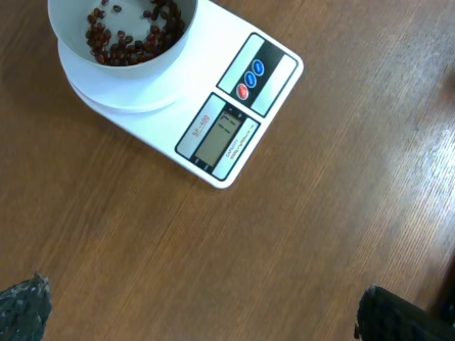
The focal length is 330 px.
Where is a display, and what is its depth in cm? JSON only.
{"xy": [227, 124], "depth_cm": 31.4}
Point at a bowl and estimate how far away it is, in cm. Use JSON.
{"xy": [134, 23], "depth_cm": 30.4}
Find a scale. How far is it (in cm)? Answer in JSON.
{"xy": [198, 110], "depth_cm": 31.2}
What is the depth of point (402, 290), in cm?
30.8
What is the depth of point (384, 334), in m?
0.085
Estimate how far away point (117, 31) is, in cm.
30.3
